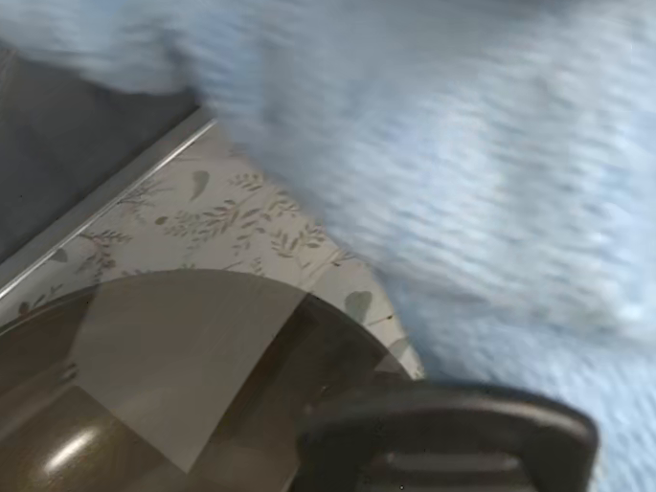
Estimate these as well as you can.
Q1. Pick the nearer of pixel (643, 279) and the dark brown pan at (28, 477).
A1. Pixel (643, 279).

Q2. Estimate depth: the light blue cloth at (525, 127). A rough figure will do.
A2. Depth: 8 centimetres.

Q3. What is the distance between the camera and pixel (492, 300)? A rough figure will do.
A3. 8 centimetres.

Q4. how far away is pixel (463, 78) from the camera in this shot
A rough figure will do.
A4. Depth: 8 centimetres.

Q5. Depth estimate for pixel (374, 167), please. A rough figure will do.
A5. I'd estimate 9 centimetres.

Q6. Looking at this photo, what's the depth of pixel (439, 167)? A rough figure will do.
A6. Looks like 8 centimetres.

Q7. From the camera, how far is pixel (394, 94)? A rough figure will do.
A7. It's roughly 9 centimetres from the lens.

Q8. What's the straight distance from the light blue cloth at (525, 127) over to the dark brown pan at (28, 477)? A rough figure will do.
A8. Close to 38 centimetres.

